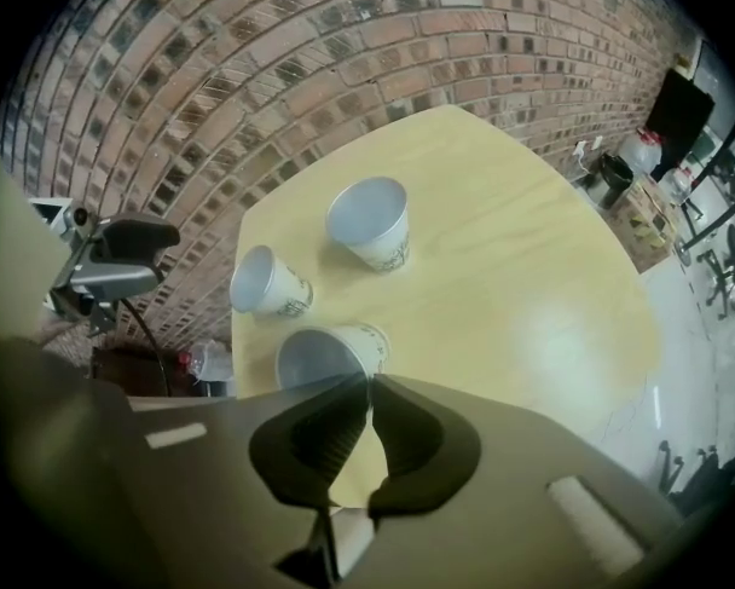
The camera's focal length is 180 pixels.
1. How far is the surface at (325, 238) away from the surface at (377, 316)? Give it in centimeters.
Approximately 15.0 cm
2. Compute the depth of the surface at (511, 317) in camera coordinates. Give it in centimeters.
Approximately 15.5 cm
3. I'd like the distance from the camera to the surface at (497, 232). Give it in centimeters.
Approximately 18.1 cm
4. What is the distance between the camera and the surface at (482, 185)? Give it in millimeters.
Approximately 203 mm
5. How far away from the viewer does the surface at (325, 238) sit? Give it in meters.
Approximately 0.272 m
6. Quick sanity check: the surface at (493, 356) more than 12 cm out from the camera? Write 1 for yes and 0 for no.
1
